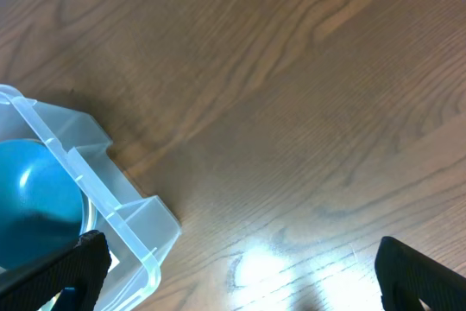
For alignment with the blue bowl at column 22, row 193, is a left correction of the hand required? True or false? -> true
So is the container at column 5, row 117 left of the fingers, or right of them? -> left
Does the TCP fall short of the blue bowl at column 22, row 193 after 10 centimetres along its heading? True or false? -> true
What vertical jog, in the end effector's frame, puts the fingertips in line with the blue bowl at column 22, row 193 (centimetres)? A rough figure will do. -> down by 15 centimetres
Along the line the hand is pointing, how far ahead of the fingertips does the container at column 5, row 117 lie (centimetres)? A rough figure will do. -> 24 centimetres
